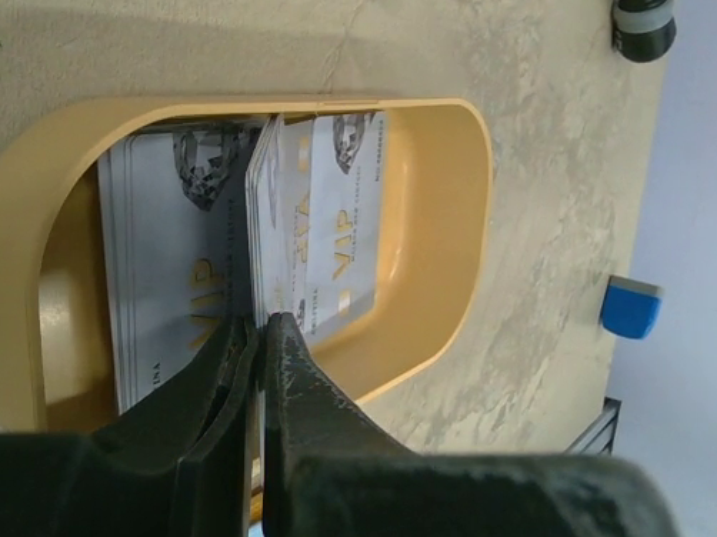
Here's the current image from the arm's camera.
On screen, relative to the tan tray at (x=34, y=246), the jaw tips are lower.
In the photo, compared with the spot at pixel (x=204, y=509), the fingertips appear higher.
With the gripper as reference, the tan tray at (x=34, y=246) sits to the left.
